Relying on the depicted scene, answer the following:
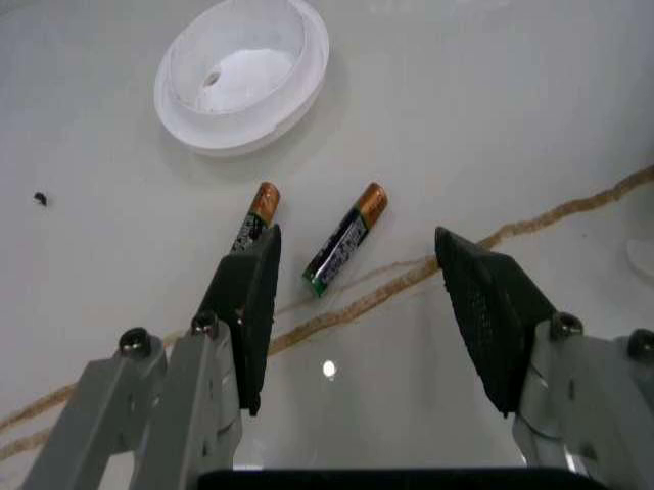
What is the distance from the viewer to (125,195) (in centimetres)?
15.1

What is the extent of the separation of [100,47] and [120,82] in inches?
1.56

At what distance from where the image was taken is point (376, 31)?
169mm

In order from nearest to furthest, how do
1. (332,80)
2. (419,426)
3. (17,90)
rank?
(419,426) < (332,80) < (17,90)

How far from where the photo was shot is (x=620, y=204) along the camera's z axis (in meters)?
0.109

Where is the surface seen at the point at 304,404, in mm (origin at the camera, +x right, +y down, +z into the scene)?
(-6, 36, 100)

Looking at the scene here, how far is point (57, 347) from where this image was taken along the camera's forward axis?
0.404 feet

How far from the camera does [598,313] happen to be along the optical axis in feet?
0.316

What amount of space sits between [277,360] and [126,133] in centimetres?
12.8

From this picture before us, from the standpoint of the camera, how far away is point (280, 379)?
10.5cm

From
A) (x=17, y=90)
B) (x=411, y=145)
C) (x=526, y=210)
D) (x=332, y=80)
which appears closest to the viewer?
(x=526, y=210)

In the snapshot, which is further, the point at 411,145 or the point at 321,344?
the point at 411,145

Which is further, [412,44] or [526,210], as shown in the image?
[412,44]

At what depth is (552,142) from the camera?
12.4 cm

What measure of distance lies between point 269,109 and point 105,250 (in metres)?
0.082

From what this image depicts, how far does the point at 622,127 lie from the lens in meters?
0.121

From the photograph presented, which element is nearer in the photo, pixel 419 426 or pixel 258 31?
pixel 419 426

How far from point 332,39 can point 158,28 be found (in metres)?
0.116

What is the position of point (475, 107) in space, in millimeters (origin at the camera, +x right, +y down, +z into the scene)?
(64, -43, 137)

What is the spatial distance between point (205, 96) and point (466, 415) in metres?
0.153

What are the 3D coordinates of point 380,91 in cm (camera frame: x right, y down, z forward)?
(2.6, -5.3, 15.1)

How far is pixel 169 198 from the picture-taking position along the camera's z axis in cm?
14.5

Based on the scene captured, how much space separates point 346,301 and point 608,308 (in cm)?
7.8
